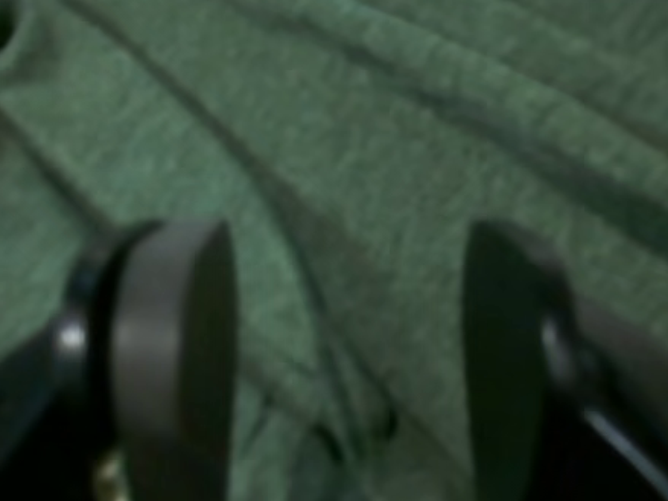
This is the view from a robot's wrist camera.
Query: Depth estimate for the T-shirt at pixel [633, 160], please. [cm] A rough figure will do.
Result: 16cm or so.
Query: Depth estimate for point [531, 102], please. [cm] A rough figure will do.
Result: 17cm or so.
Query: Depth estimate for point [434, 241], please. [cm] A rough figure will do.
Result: 18cm or so.
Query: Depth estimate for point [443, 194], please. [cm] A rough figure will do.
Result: 19cm or so.
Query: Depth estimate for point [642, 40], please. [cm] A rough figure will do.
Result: 17cm or so.
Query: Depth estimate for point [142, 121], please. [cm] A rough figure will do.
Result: 23cm or so.
